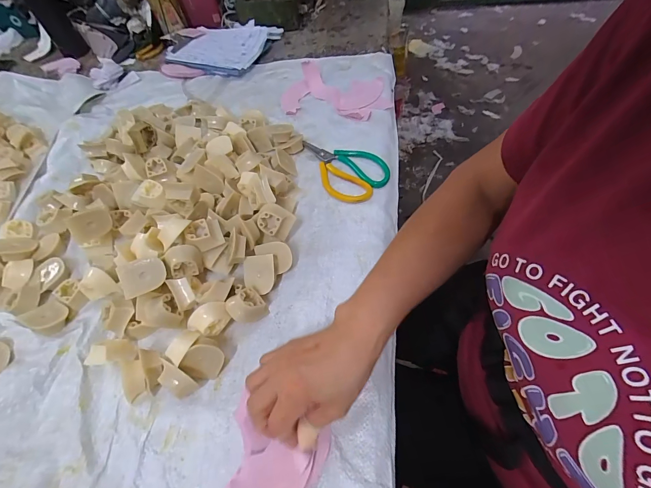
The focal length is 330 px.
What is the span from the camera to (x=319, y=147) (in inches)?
22.04

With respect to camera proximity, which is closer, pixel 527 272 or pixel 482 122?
pixel 527 272

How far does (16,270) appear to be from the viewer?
442mm

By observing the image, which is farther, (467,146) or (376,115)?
(467,146)

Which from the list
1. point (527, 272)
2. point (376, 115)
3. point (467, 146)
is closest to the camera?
point (527, 272)

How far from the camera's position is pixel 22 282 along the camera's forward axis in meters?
0.44

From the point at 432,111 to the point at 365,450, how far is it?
67.12 inches

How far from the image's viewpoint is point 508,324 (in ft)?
0.75

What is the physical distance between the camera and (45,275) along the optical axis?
44.3 centimetres

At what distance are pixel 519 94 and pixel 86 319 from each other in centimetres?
202.4

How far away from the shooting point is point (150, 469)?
0.33 m

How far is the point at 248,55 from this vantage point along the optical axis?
2.398 feet

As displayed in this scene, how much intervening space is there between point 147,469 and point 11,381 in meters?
0.19

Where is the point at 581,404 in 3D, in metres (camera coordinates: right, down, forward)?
(0.138, 0.087, 0.176)

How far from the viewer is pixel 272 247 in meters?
0.42

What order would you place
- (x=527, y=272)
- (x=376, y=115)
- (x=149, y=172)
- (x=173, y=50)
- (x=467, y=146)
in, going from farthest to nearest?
(x=467, y=146) > (x=173, y=50) > (x=376, y=115) > (x=149, y=172) > (x=527, y=272)

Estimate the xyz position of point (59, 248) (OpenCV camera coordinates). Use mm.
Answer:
(-389, 7, 477)

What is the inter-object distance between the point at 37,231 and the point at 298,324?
16.82 inches

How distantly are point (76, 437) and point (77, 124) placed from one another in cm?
55.2

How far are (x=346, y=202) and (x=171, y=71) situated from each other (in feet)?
1.84

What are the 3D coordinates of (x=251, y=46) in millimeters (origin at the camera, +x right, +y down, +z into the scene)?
(-168, -447, 740)

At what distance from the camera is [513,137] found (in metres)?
0.28

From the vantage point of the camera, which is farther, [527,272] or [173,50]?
[173,50]
